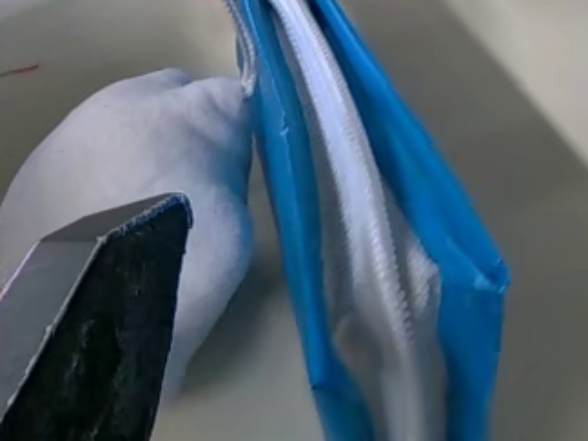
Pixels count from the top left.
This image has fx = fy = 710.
Estimate the distance from the camera to pixel (394, 124). Give it in inches. -> 4 inches
Of pixel (342, 196) and pixel (187, 138), which lies nearer to the camera? -> pixel (342, 196)
Could you estimate how far pixel (274, 316) is from the camera in inches? -> 7 inches
How far away does pixel (178, 26) sit from the point where this was shot in inches? -> 11 inches
